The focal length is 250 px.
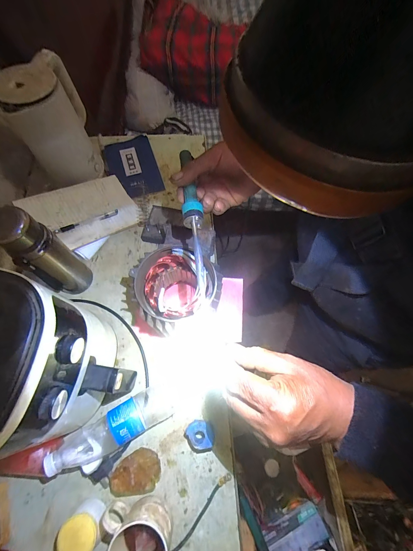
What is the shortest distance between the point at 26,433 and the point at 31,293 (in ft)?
0.584

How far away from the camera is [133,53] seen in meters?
1.293

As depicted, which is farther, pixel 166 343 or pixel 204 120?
pixel 204 120

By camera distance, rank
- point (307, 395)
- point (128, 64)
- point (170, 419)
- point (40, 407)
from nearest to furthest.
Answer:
point (307, 395)
point (40, 407)
point (170, 419)
point (128, 64)

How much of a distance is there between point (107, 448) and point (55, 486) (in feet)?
0.378

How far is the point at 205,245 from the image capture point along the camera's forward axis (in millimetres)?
490

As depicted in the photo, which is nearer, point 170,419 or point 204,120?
point 170,419

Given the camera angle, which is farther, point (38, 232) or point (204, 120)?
point (204, 120)

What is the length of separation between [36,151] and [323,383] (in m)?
0.698

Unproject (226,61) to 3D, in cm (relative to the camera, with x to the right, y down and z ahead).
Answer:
(9.1, -95.5, 112.5)

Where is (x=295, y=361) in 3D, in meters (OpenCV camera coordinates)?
(0.089, 0.086, 0.252)

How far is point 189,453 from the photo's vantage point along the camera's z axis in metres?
0.469

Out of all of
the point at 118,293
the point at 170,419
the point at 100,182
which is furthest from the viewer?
the point at 100,182

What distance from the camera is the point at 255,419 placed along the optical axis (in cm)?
22.6

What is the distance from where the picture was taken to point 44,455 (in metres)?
0.416

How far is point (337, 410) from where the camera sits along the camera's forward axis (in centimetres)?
22.6

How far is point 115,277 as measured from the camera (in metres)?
0.602

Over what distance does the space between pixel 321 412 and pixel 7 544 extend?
1.872 ft

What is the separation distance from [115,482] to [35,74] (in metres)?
0.802

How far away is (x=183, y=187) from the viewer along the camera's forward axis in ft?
1.102

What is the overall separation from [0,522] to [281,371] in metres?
0.555

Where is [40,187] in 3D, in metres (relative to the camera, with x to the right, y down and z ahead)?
(-0.439, -0.231, 0.664)

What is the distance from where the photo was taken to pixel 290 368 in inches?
9.57
